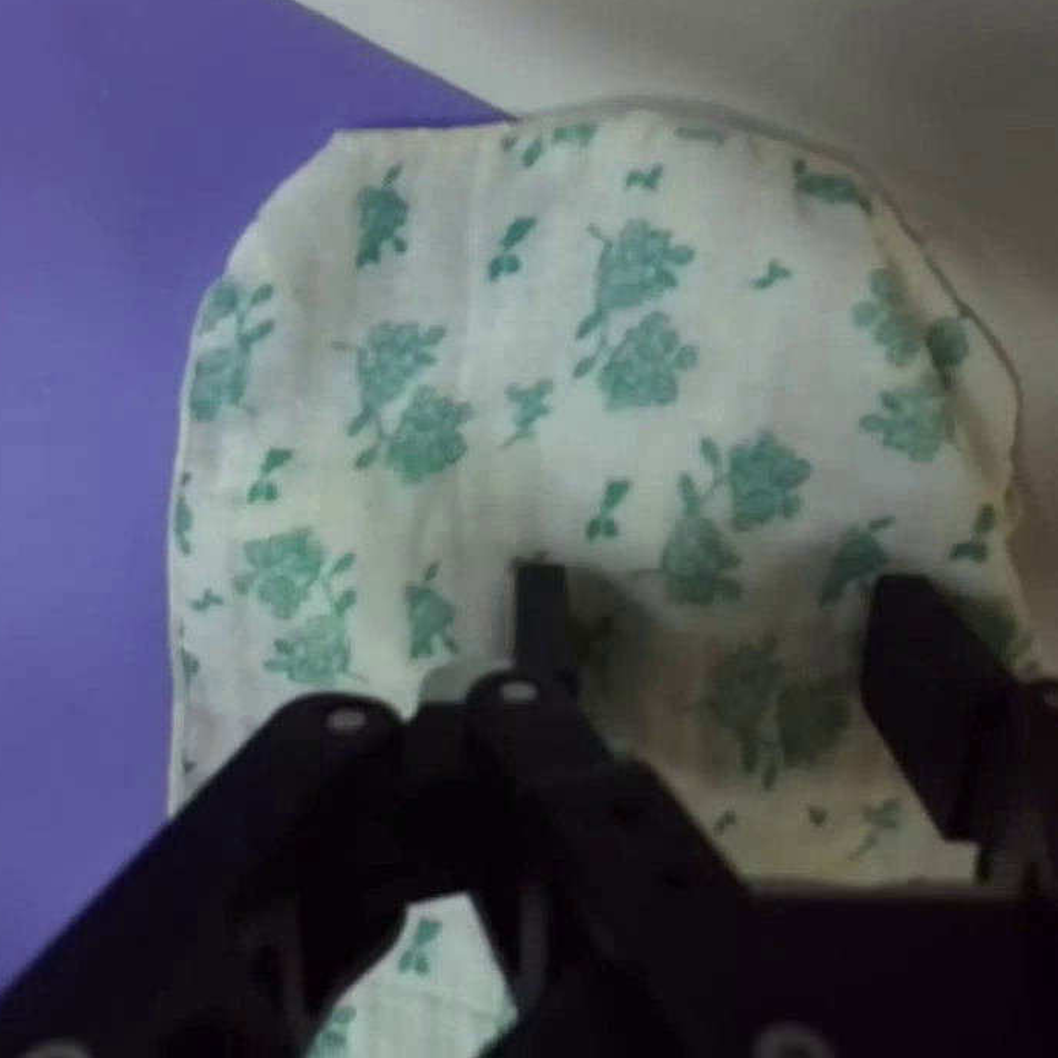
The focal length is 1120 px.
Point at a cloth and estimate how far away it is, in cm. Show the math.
Position in the image: (587, 343)
Edges: (181, 427), (1008, 534)
Size in pixels = √((1008 − 181)² + (534 − 427)²) = 834 px
True size ≈ 12.5 cm
Distance from the camera = focal length × true size / size in pixels = 1120 × 12.5 / 834 = 16.8 cm
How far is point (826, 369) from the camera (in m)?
0.159
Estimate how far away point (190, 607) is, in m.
0.180
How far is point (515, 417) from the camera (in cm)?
16.9
